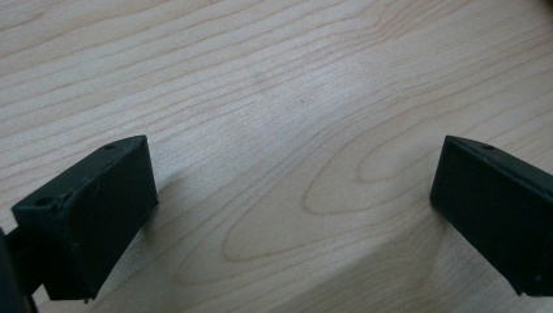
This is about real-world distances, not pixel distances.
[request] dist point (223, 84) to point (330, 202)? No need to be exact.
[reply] 6 centimetres.
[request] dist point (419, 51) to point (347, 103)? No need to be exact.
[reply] 4 centimetres.
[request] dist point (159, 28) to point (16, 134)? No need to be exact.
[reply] 7 centimetres.
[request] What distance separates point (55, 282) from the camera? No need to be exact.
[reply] 6 centimetres.
